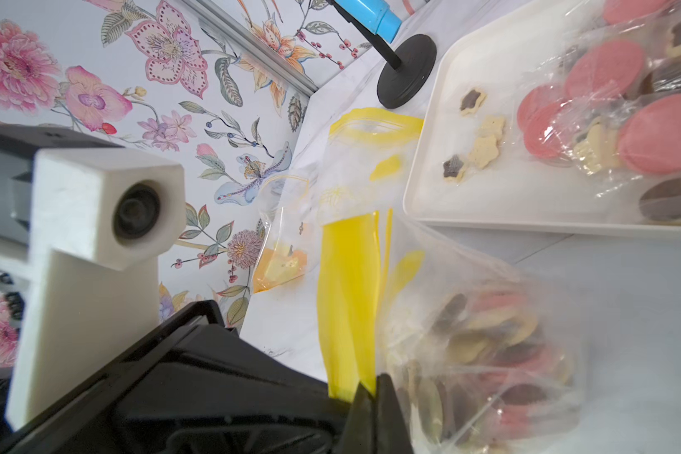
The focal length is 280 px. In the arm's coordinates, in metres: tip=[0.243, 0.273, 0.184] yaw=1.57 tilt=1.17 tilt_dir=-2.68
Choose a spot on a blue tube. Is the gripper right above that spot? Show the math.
Blue tube: at (381, 25)
Where the gripper would land: (547, 406)
Gap right in the image ~ -0.039 m
Gap up in the image ~ 0.355 m
Image right, in the arm's axes = (cos(yaw), sin(yaw)) = (cos(1.57), sin(1.57)) = (0.001, 1.000)
Image up, in the arm's axes = (-sin(yaw), cos(yaw)) = (-1.000, 0.001)
Move = gap right * image right + gap up * image up = -0.039 * (0.001, 1.000) + 0.355 * (-1.000, 0.001) = (-0.355, -0.039) m
Target = tip + move = (0.243, 0.273) + (-0.355, -0.039) = (-0.112, 0.234) m
Distance to move = sqrt((-0.355)**2 + (-0.039)**2) = 0.357 m
Lined up (within 0.02 m)? 0.357 >= 0.02, so no
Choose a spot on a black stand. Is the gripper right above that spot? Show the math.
Black stand: at (408, 68)
Where the gripper would land: (547, 406)
Gap right in the image ~ -0.070 m
Gap up in the image ~ 0.417 m
Image right, in the arm's axes = (cos(yaw), sin(yaw)) = (cos(1.57), sin(1.57)) = (0.001, 1.000)
Image up, in the arm's axes = (-sin(yaw), cos(yaw)) = (-1.000, 0.001)
Move = gap right * image right + gap up * image up = -0.070 * (0.001, 1.000) + 0.417 * (-1.000, 0.001) = (-0.417, -0.070) m
Target = tip + move = (0.243, 0.273) + (-0.417, -0.070) = (-0.174, 0.203) m
Distance to move = sqrt((-0.417)**2 + (-0.070)**2) = 0.423 m
Lined up (within 0.02 m)? 0.423 >= 0.02, so no
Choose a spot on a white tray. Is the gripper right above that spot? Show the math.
White tray: at (522, 194)
Where the gripper would land: (547, 406)
Gap right in the image ~ 0.026 m (measured in the arm's xy plane; from this camera angle, the point appears left of the landing spot)
Gap up in the image ~ 0.154 m
Image right, in the arm's axes = (cos(yaw), sin(yaw)) = (cos(1.57), sin(1.57)) = (0.001, 1.000)
Image up, in the arm's axes = (-sin(yaw), cos(yaw)) = (-1.000, 0.001)
Move = gap right * image right + gap up * image up = 0.026 * (0.001, 1.000) + 0.154 * (-1.000, 0.001) = (-0.154, 0.026) m
Target = tip + move = (0.243, 0.273) + (-0.154, 0.026) = (0.089, 0.299) m
Distance to move = sqrt((-0.154)**2 + 0.026**2) = 0.156 m
Lined up (within 0.02 m)? 0.156 >= 0.02, so no
